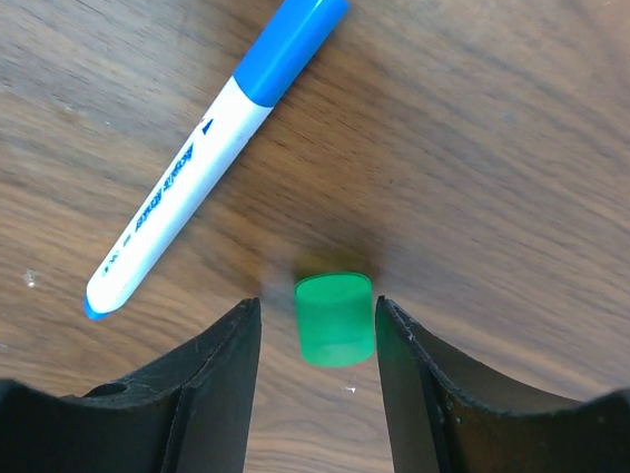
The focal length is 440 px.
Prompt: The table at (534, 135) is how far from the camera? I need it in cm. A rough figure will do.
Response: 13 cm

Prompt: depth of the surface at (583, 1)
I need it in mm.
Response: 108 mm

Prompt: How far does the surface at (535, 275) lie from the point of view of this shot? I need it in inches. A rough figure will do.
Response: 6 in

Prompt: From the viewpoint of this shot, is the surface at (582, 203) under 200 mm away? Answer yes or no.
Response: yes

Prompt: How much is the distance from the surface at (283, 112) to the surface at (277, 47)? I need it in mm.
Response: 21 mm

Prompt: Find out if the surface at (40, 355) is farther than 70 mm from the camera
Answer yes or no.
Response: yes

